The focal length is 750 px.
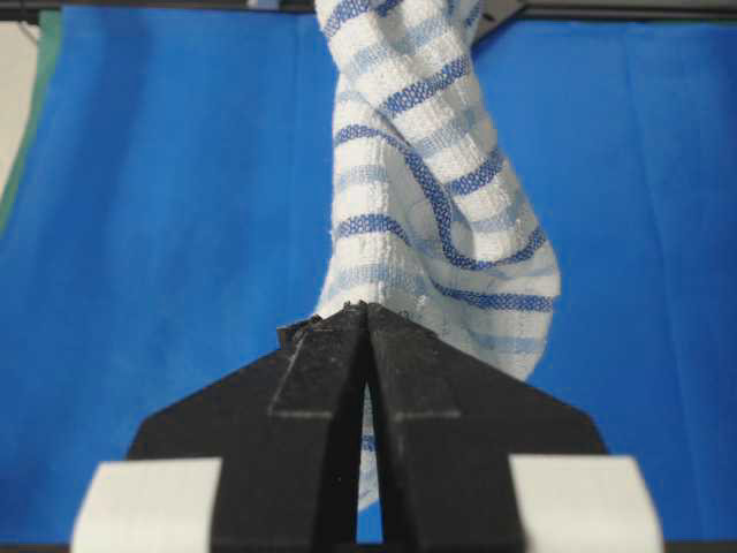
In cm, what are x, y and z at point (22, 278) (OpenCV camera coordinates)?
(-24.3, -0.7, 53.3)

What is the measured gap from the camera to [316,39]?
63.3 centimetres

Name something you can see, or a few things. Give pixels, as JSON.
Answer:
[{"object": "towel", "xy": [426, 186]}, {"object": "fabric", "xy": [371, 254]}]

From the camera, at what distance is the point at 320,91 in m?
0.608

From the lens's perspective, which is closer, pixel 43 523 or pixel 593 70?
pixel 43 523

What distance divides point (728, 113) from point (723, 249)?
0.420ft

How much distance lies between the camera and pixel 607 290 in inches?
21.09

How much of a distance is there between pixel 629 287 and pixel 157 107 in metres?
0.389

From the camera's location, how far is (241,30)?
2.088 ft

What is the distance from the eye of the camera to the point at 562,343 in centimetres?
51.9

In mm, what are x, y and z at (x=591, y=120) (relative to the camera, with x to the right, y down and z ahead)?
(182, -134, 599)

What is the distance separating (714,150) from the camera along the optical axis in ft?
1.928

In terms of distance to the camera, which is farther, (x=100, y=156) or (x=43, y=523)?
(x=100, y=156)

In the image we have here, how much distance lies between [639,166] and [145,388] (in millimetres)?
402

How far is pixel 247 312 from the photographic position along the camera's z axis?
52.4cm

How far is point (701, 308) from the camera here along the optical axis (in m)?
0.529

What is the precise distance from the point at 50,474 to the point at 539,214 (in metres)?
0.384

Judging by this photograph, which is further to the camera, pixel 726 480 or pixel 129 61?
pixel 129 61
